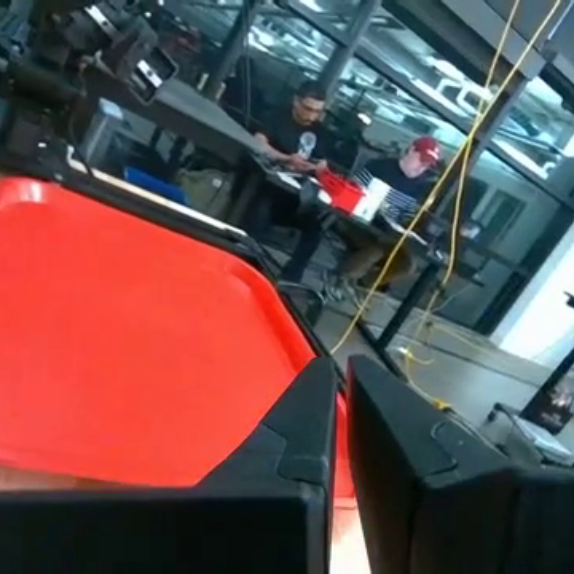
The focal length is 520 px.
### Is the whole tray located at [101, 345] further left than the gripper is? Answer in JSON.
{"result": true}

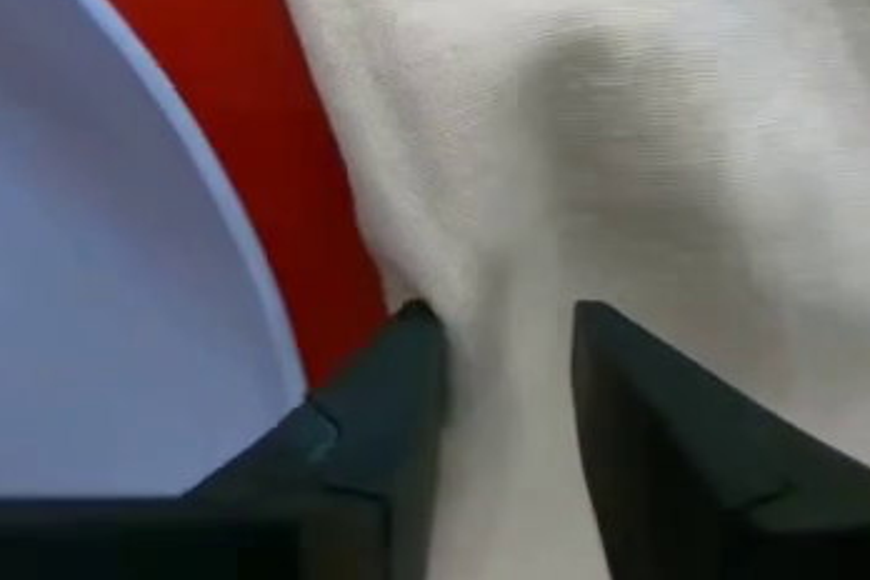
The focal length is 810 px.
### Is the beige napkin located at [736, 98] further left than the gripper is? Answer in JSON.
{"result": false}

